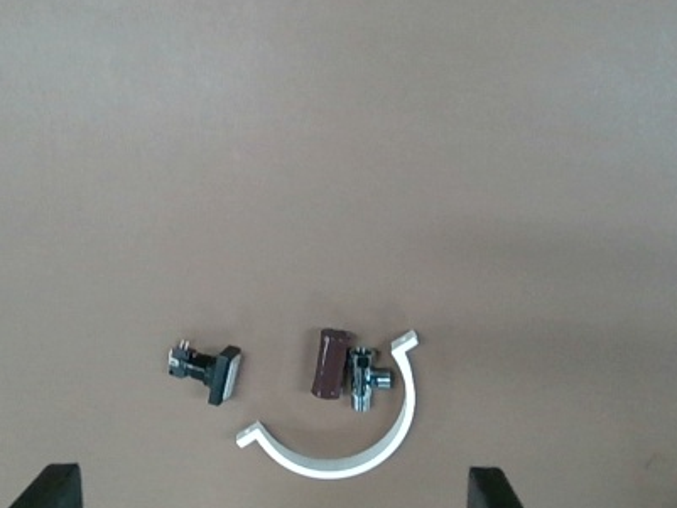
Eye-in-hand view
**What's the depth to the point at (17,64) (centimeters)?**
57.7 cm

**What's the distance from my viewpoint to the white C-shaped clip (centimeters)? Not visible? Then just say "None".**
63.3 cm

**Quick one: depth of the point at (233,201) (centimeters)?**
60.1 cm

